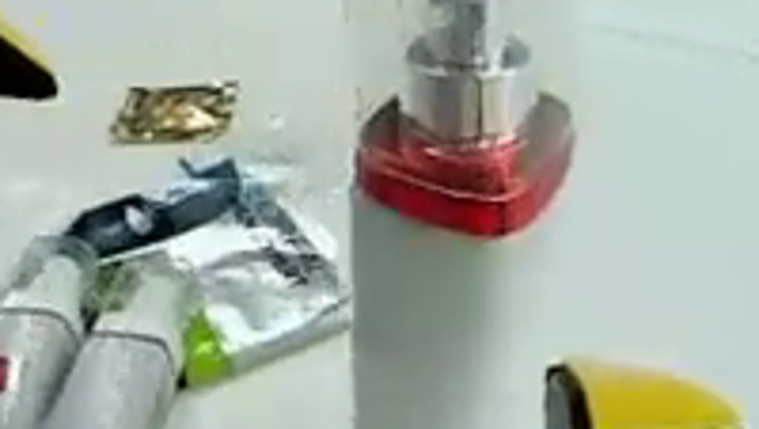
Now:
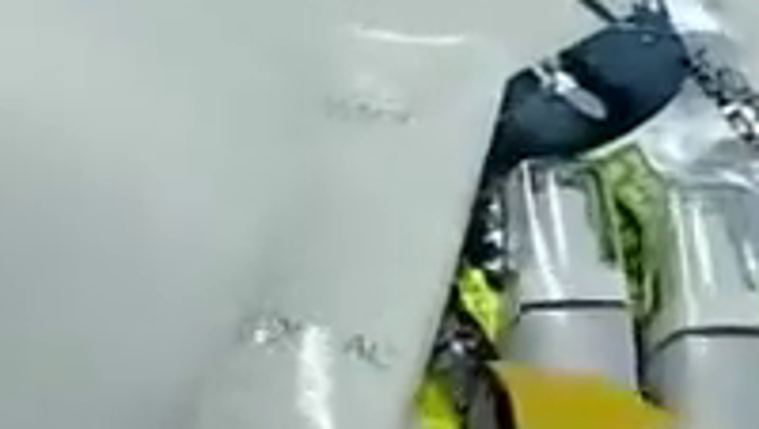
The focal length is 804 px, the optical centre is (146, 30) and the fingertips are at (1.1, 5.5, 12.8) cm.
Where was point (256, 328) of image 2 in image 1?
out of view
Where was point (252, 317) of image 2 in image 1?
out of view
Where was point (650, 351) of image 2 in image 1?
[81, 345]
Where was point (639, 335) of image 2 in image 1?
[72, 337]
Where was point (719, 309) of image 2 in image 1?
[124, 323]
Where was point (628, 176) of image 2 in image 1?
[139, 264]
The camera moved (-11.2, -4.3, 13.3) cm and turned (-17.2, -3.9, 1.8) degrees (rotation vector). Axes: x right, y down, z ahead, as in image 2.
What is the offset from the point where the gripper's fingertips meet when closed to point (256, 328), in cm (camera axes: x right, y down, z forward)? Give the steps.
In image 1: out of view, so can't triangulate
Depth by eye: about 17.2 cm
Right of the camera: about 2.5 cm
Down from the camera: about 6.8 cm
From the fingertips = (right, down, depth) - fingertips = (2.5, 6.8, 17.2) - (1.1, 5.5, 12.8) = (1.4, 1.3, 4.4) cm
Between the fingers? no
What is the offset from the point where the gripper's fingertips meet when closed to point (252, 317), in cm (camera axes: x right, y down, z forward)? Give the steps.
In image 1: out of view, so can't triangulate
Depth by eye: about 17.7 cm
Right of the camera: about 2.5 cm
Down from the camera: about 6.7 cm
From the fingertips = (right, down, depth) - fingertips = (2.5, 6.7, 17.7) - (1.1, 5.5, 12.8) = (1.4, 1.2, 4.9) cm
Between the fingers? no
